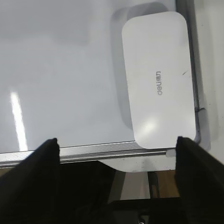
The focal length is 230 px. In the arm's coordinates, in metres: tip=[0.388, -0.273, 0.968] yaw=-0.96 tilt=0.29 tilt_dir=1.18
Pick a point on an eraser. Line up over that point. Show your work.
Eraser: at (160, 78)
Spot straight below the gripper: (131, 109)
Gap right in the picture ≈ 0.026 m
Gap up in the picture ≈ 0.032 m
Picture right, in the arm's axes = (cos(yaw), sin(yaw)) = (cos(-0.96), sin(-0.96)) = (0.574, -0.819)
Picture up, in the arm's axes = (-sin(yaw), cos(yaw)) = (0.819, 0.574)
Move = gap right × picture right + gap up × picture up = 0.026 × (0.574, -0.819) + 0.032 × (0.819, 0.574) = (0.041, -0.003) m
Goal = tip + move = (0.388, -0.273) + (0.041, -0.003) = (0.429, -0.276) m
Distance to move = √(0.041² + (-0.003)²) = 0.041 m
Already lined up (within 0.02 m)? 0.041 ≥ 0.02, so no
